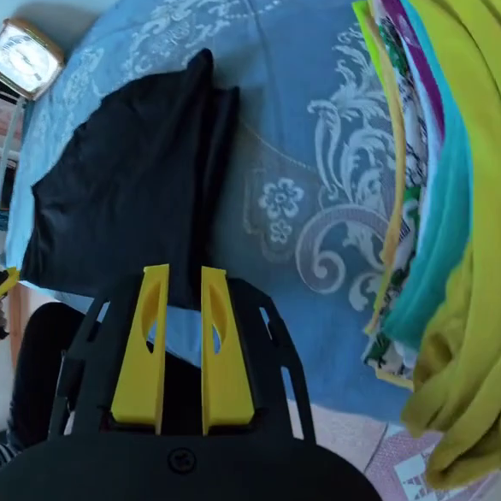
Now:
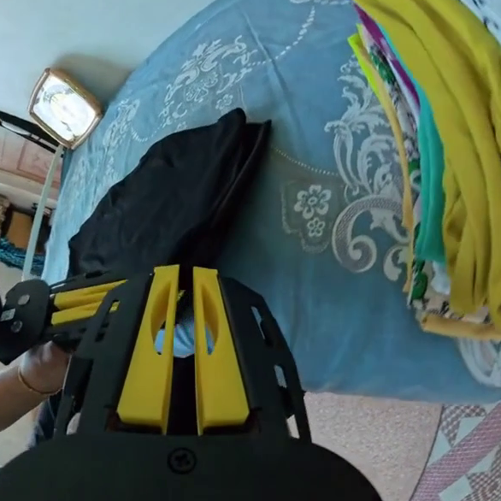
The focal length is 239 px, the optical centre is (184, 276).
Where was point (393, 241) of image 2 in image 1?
[366, 265]
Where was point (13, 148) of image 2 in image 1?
out of view
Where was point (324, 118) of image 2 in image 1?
[309, 94]
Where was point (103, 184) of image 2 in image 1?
[61, 142]
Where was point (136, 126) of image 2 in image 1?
[97, 79]
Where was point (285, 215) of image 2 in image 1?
[248, 211]
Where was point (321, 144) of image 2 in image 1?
[301, 126]
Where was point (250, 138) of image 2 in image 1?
[217, 105]
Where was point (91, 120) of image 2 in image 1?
[52, 70]
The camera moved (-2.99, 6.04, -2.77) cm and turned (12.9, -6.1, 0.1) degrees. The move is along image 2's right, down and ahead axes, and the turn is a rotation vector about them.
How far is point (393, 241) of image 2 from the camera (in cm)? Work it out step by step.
In image 1: (366, 265)
Lens distortion: too large to triangulate
Depth: about 17.7 cm
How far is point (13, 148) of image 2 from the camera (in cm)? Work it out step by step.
In image 1: out of view, so can't triangulate
Depth: about 161.3 cm
